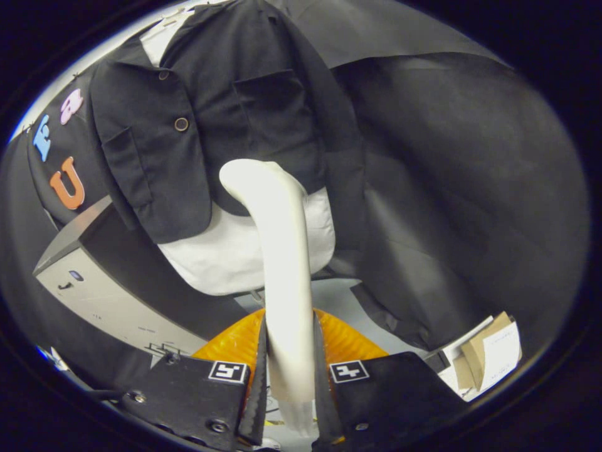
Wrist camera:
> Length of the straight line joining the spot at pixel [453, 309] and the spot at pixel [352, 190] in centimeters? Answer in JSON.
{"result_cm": 67.5}
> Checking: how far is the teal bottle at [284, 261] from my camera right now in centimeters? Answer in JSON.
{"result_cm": null}
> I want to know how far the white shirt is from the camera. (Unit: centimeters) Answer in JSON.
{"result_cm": 31.6}
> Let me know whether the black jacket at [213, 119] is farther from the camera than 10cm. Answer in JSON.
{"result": true}
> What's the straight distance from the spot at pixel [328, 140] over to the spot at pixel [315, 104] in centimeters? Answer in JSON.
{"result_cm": 7.4}
